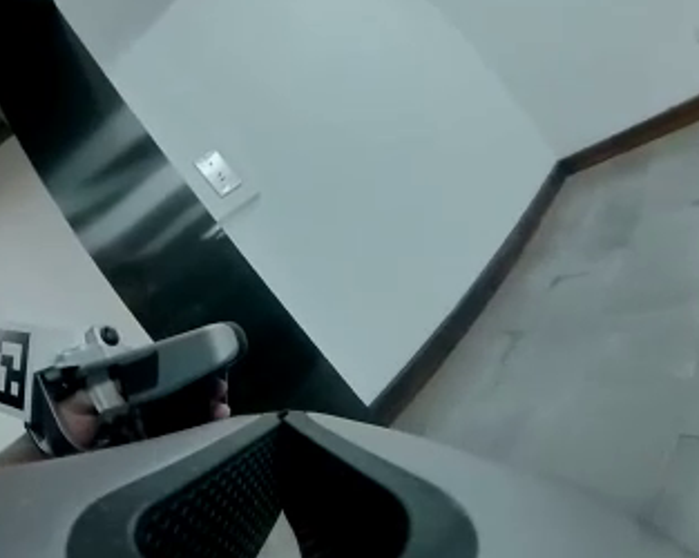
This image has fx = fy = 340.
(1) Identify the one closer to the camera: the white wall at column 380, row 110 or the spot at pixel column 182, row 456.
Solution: The spot at pixel column 182, row 456, it seems.
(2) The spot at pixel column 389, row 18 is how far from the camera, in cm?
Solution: That's 212.7 cm.
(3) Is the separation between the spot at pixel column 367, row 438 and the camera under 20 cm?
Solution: Yes
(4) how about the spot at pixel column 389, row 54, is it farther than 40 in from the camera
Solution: Yes
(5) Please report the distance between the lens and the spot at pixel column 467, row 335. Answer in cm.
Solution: 194.8 cm or so.
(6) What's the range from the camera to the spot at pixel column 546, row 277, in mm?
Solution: Around 1860 mm.
